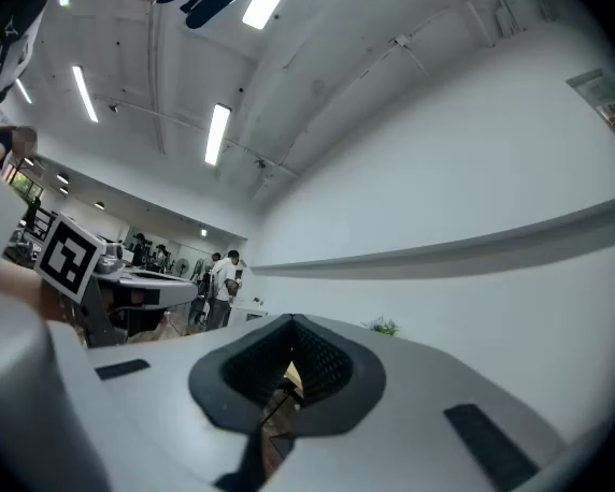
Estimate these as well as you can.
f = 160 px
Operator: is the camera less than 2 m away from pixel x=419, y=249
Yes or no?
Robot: yes
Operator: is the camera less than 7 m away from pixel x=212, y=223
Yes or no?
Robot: yes
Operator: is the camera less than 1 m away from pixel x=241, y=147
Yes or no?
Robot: no
